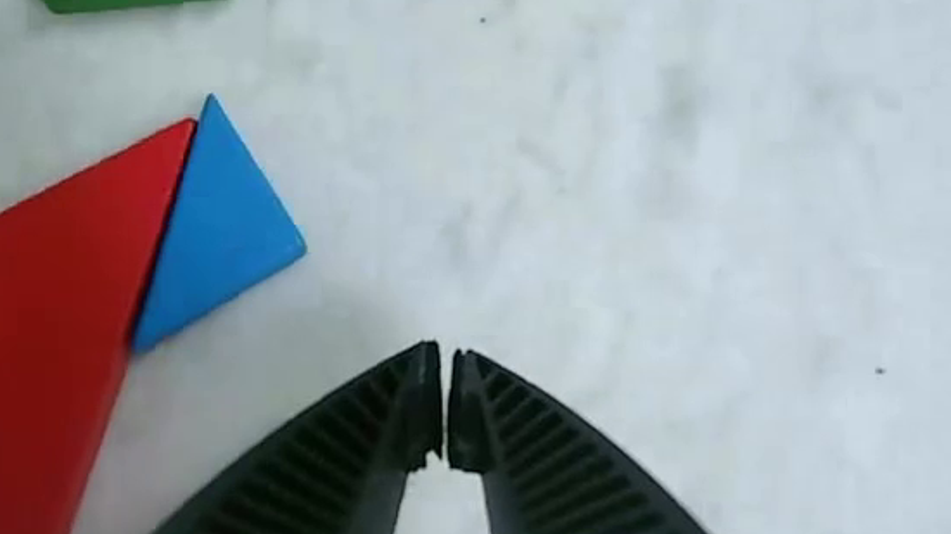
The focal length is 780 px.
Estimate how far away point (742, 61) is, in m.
0.233
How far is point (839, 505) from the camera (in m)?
0.211
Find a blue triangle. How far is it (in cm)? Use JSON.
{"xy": [220, 227], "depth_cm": 18.8}
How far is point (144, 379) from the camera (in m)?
0.192
